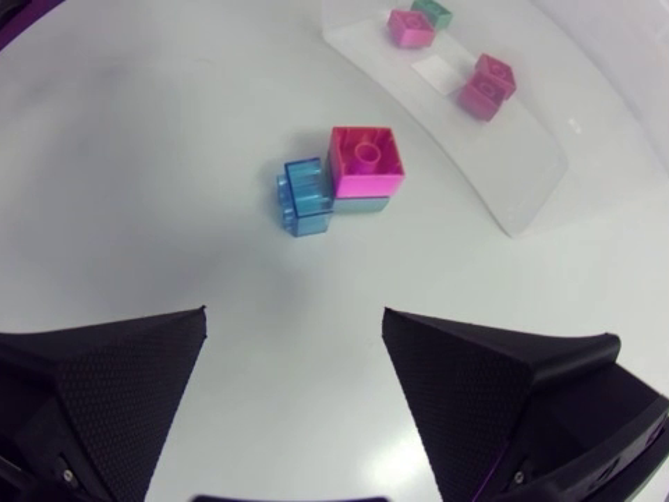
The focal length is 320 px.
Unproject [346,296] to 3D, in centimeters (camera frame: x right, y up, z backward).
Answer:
(0.7, -2.5, -17.6)

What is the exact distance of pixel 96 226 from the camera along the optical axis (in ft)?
0.529

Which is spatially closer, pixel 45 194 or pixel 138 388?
pixel 138 388

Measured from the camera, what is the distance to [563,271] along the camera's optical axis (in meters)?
0.205

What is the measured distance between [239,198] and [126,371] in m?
0.137

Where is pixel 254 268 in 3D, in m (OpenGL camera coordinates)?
(-0.044, -0.010, -0.172)

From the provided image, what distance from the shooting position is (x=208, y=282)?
0.166 metres

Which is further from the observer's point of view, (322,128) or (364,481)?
(322,128)

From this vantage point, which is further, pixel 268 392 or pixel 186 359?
pixel 268 392

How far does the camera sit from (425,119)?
216 mm

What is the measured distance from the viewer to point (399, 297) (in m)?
0.180

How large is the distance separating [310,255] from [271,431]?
0.102 m

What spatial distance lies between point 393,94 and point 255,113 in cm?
10.5

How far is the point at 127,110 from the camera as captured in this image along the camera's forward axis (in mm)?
184

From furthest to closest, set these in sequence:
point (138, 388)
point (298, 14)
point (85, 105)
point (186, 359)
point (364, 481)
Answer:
point (298, 14)
point (85, 105)
point (364, 481)
point (186, 359)
point (138, 388)

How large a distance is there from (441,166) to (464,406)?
0.175 metres

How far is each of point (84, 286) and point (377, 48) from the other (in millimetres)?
288

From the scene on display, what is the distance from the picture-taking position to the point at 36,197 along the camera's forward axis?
0.513 feet

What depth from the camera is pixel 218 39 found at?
21.3cm

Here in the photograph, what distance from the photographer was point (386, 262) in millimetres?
184

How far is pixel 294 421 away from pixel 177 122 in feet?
0.675

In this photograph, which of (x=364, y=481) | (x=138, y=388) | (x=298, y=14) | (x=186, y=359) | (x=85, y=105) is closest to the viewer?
(x=138, y=388)

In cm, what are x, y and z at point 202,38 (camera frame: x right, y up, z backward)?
(-10.9, 18.4, -21.1)
